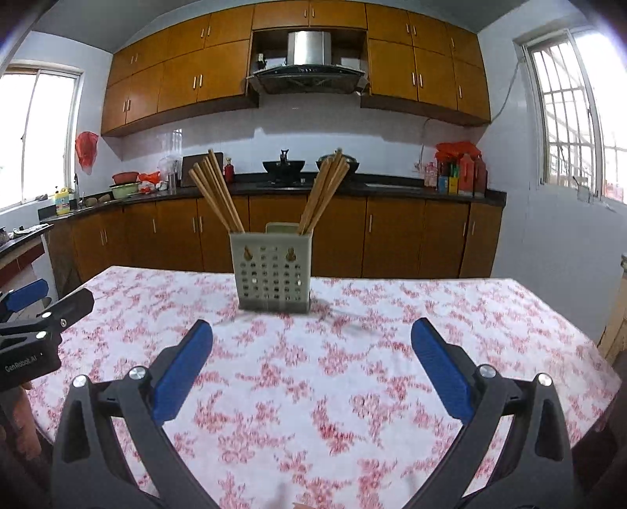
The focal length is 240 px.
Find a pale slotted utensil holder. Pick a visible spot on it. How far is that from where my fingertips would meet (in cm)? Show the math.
Where the fingertips would meet: at (314, 321), depth: about 12.9 cm
Pale slotted utensil holder: at (270, 262), depth: about 37.2 cm
Ahead = object depth - fingertip depth = 37.2 - 12.9 = 24.3 cm
Right of the fingertips: about -6.6 cm
Down from the fingertips: about -2.6 cm
Distance = sqrt(ahead^2 + right^2 + down^2) = sqrt(24.3^2 + (-6.6)^2 + (-2.6)^2) = 25.3 cm
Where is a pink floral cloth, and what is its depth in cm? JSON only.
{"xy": [321, 408], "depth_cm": 22.1}
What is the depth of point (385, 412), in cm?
21.2
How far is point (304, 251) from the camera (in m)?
0.364
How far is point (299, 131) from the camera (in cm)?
182.1
